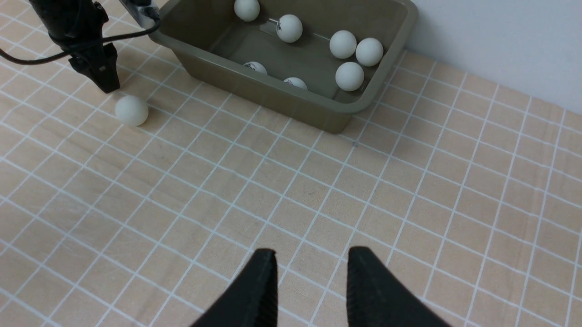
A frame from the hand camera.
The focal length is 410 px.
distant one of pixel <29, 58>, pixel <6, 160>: pixel <29, 58>
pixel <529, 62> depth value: 57.0 centimeters
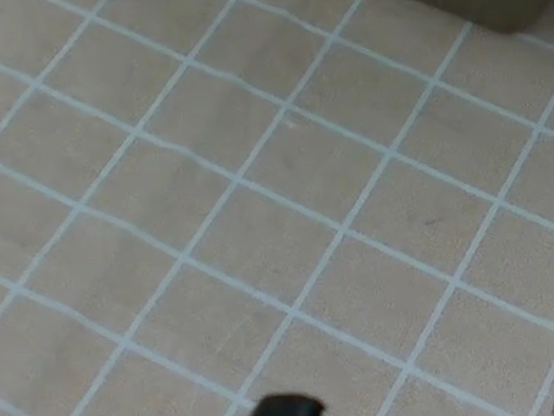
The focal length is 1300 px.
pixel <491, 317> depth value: 48.8 centimeters
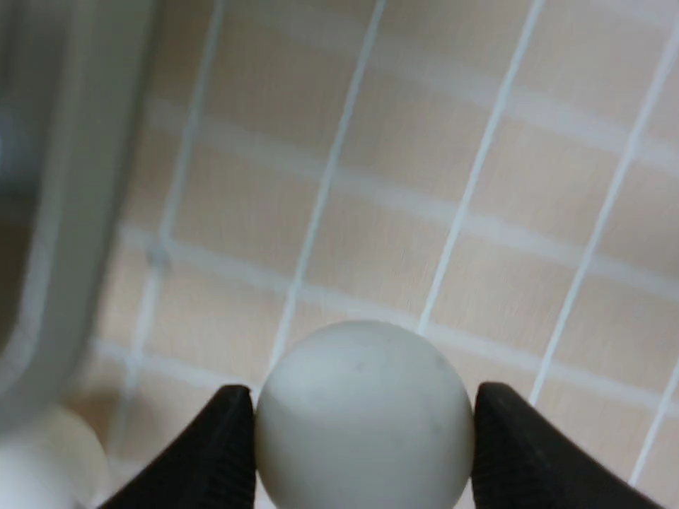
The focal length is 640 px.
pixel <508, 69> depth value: 20.2 centimeters
